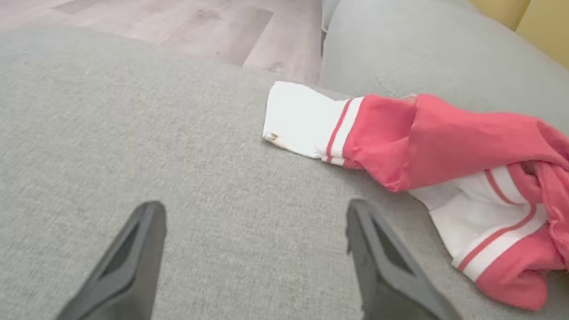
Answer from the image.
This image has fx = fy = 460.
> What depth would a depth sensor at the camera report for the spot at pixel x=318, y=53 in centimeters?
Roughly 196.1 cm.
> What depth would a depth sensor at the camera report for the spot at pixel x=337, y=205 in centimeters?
Roughly 29.6 cm.
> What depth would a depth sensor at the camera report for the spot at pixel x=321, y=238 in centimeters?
Roughly 26.6 cm.
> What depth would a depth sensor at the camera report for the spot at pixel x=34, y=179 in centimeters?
Roughly 25.1 cm.
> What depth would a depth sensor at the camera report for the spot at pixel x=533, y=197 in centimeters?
Roughly 27.0 cm.
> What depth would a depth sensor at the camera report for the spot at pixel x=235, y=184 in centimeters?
Roughly 28.9 cm.
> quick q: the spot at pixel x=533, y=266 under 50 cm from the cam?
Yep.
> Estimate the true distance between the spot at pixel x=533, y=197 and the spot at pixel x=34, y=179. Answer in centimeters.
Roughly 28.7 cm.
